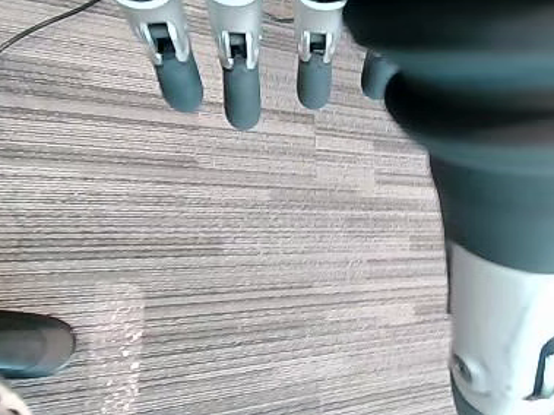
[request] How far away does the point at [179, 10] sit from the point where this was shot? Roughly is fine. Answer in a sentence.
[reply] It's 0.13 metres away.
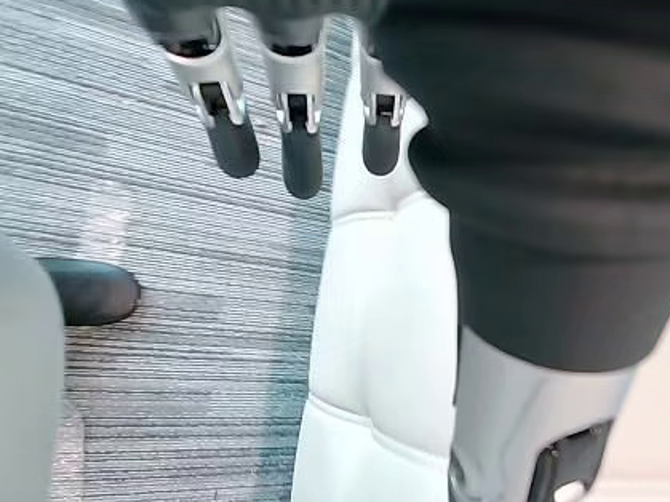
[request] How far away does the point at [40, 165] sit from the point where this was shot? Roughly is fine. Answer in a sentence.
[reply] It's 0.55 metres away.
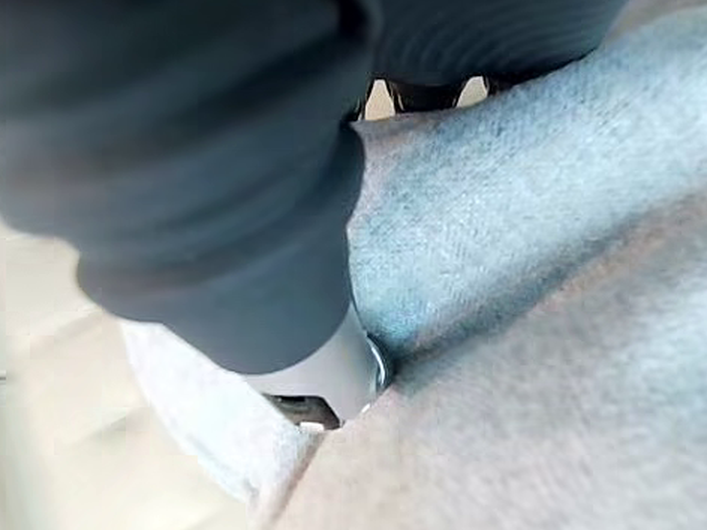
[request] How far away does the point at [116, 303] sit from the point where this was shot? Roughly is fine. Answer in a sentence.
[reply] It's 0.07 metres away.
